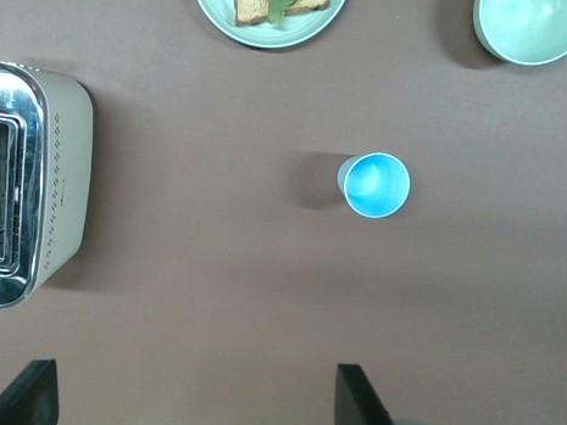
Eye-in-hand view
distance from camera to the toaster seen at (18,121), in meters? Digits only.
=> 0.448
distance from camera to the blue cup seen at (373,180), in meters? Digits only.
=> 0.613
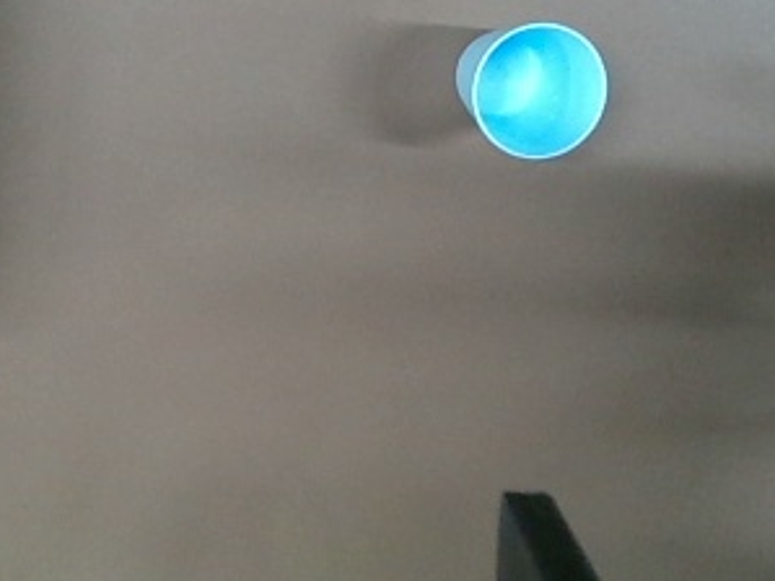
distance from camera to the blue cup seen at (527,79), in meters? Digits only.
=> 0.625
